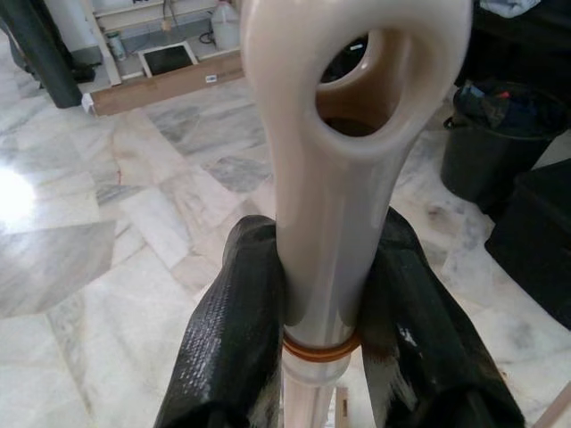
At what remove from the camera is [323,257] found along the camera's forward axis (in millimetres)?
69

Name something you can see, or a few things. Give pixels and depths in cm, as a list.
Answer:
- broom handle (335, 177): 5.9 cm

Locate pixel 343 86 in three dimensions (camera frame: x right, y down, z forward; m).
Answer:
(0.010, -0.024, 0.068)

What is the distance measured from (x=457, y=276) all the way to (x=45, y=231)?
1.212 m

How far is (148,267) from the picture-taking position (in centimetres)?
101.0

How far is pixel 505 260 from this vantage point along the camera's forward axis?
94.5cm

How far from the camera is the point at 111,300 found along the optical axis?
3.111 feet

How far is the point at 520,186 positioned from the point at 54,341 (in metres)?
1.166

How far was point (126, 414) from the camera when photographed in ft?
2.530

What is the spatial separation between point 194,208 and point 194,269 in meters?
0.235

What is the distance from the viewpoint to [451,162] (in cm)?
109.9

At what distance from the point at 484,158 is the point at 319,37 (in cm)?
107.1

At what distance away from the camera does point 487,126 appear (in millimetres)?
967

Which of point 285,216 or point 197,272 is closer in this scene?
point 285,216

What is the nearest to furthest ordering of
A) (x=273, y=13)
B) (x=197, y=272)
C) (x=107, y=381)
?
(x=273, y=13) → (x=107, y=381) → (x=197, y=272)

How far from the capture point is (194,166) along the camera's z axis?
1289mm

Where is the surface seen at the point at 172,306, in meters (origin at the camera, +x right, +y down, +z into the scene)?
(-0.300, 0.237, 0.929)

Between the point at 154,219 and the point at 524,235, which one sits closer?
the point at 524,235
